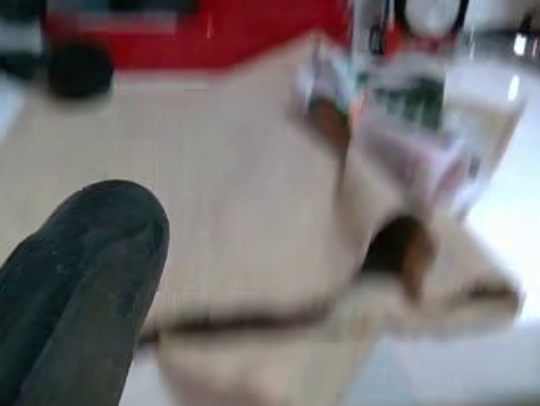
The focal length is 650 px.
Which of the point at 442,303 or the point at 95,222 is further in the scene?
the point at 442,303

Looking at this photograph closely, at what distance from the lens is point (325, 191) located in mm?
276

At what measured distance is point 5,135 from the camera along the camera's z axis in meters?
0.385

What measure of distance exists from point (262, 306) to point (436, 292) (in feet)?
0.193

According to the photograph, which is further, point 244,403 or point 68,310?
point 244,403

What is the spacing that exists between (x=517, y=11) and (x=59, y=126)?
1.970 feet

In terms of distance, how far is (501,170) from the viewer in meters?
0.345

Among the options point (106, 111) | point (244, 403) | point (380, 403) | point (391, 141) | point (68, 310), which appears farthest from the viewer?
point (106, 111)

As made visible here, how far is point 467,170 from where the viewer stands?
0.264 meters

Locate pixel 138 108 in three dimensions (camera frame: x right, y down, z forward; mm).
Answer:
(-88, -64, 437)

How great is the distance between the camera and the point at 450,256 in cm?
22.5

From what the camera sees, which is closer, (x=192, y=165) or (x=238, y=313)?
(x=238, y=313)

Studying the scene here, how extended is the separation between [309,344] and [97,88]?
30.6cm

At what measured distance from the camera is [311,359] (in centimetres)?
19.5

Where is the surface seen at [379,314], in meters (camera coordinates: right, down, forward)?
(0.035, 0.036, 0.206)

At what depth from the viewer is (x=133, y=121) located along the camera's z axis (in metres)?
0.407

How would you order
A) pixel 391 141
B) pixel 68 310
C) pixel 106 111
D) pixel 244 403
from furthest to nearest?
pixel 106 111 → pixel 391 141 → pixel 244 403 → pixel 68 310

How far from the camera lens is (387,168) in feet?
0.958

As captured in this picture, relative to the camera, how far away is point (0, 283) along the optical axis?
71 mm

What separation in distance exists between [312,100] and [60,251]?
294mm

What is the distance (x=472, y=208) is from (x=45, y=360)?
0.267m

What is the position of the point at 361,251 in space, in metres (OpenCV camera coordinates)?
(0.029, 0.015, 0.204)

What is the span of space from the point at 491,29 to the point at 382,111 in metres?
0.457
